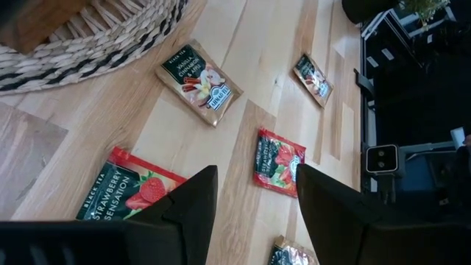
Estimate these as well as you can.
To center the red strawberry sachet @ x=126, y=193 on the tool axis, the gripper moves 0.09 meters left and 0.04 meters down.
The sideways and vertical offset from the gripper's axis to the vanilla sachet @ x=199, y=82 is 0.05 meters left and 0.02 meters up.
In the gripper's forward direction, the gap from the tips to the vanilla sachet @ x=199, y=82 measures 0.14 meters.
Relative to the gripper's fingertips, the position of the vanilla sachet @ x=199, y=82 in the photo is higher.
